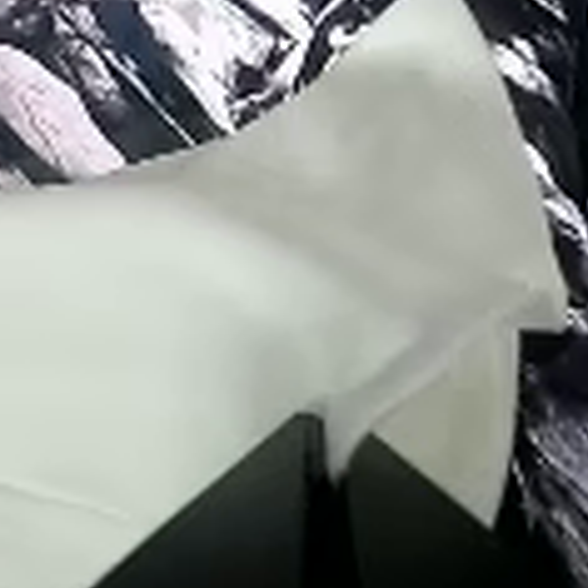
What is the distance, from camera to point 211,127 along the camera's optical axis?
0.276 meters

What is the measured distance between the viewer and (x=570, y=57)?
254 millimetres

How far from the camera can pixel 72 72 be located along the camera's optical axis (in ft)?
0.924

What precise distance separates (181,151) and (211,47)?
0.026m

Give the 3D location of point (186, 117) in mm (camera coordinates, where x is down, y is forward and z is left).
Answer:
(-43, 277, 26)

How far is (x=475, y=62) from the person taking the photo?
0.258 metres

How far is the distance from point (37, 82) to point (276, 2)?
64 mm

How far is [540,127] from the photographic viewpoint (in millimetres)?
258

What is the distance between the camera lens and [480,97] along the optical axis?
0.843ft

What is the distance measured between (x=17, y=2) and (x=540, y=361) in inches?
6.07

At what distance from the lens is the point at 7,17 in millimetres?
283

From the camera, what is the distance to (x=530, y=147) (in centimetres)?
25.9

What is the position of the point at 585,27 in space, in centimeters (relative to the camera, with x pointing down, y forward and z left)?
(-5.9, 25.2, -6.4)

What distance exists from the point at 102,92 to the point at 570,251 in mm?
119

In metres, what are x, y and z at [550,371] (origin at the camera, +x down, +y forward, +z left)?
(0.018, 0.270, -0.061)

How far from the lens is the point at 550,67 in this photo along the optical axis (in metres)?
0.255

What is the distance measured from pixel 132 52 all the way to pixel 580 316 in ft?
0.407
